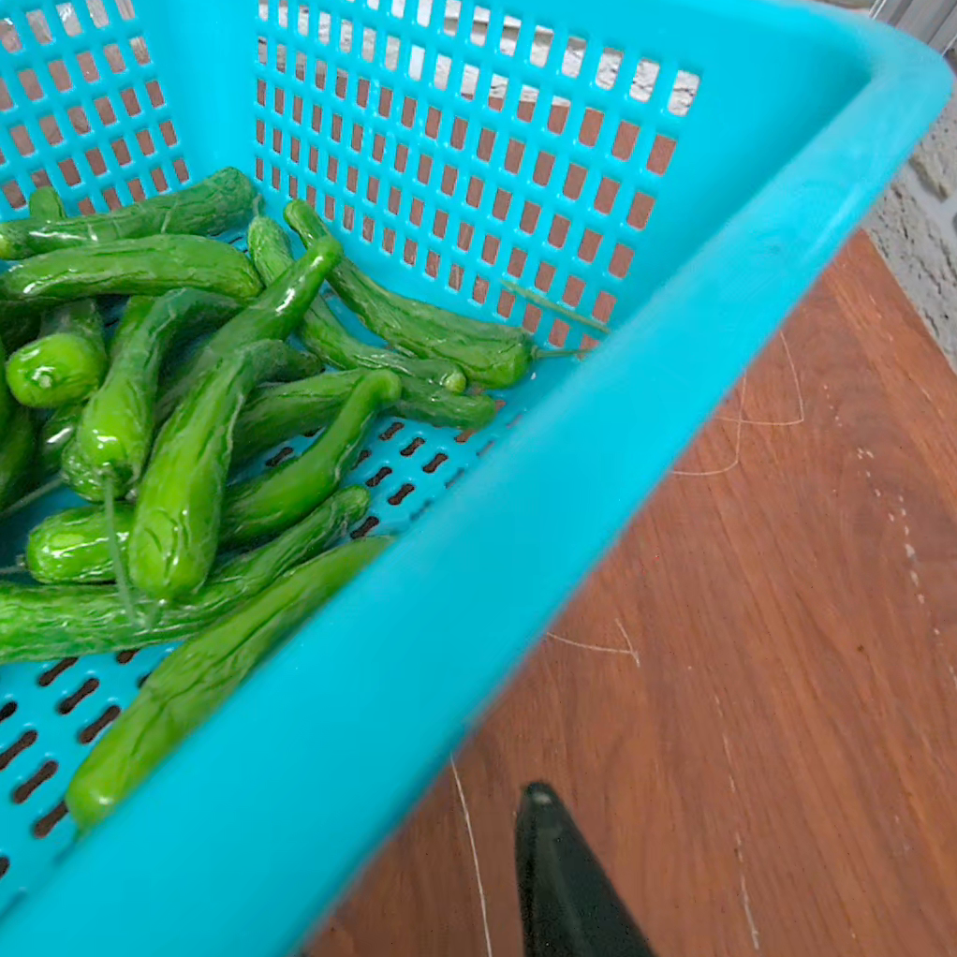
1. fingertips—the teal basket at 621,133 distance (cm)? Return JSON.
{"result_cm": 17.2}
